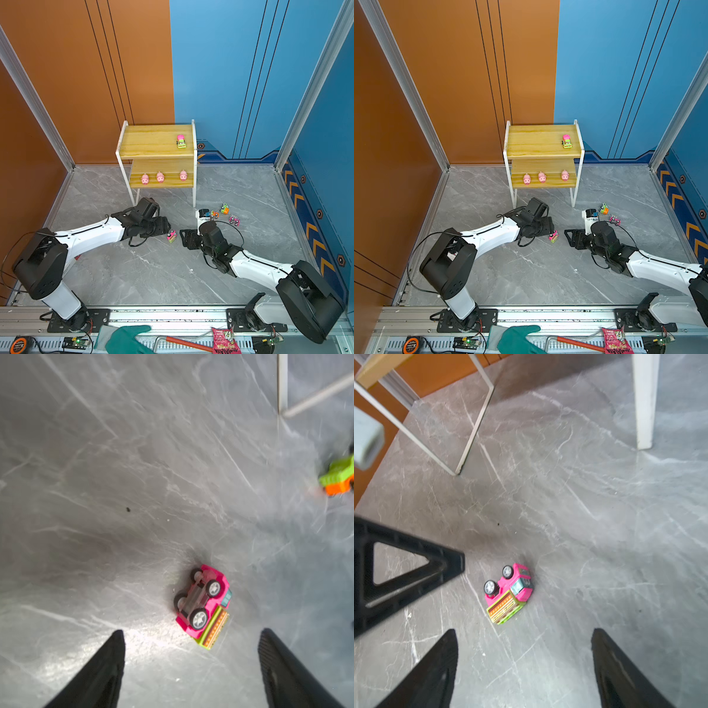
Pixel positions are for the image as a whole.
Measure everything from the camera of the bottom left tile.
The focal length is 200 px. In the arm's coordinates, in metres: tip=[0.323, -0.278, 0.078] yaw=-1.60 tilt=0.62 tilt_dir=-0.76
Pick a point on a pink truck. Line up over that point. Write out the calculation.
Pink truck: pixel (202, 605)
Going straight down, the gripper lands at: (154, 597)
Offset right in the image ≈ 0.027 m
Offset up in the image ≈ -0.001 m
Image right, in the arm's axes = (cos(yaw), sin(yaw)) = (cos(-1.60), sin(-1.60)) = (-0.029, -1.000)
Image up, in the arm's axes = (-sin(yaw), cos(yaw)) = (1.000, -0.029)
Move = offset right * image right + offset up * image up = 0.027 * (-0.029, -1.000) + (-0.001) * (1.000, -0.029) = (-0.002, -0.027) m
Target = tip + move = (0.323, -0.278) + (-0.002, -0.027) = (0.321, -0.305) m
Distance to move = sqrt((-0.002)^2 + (-0.027)^2) = 0.027 m
Already lined up (within 0.02 m)? 0.027 >= 0.02, so no
